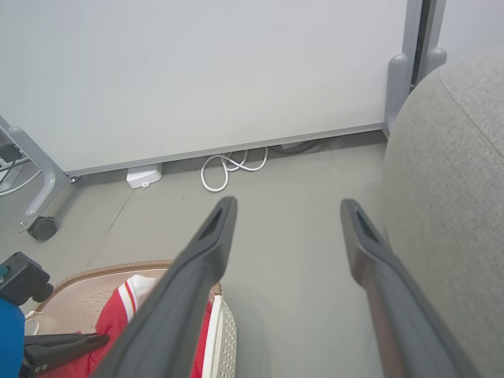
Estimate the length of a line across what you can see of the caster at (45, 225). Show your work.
Real size ≈ 6.6 cm
Edges: (35, 238), (52, 217)
Apparent size = sqrt((52 - 35)^2 + (238 - 217)^2) = 27 px
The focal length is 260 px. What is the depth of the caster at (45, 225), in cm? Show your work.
Distance = focal length * real size / apparent size = 260 * 6.6 / 27 = 63.6 cm
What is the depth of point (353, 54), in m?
0.536
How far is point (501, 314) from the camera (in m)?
0.149
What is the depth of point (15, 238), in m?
0.700
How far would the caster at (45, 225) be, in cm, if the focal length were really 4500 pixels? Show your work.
Distance = focal length * real size / apparent size = 4500 * 6.6 / 27 = 1100.0 cm
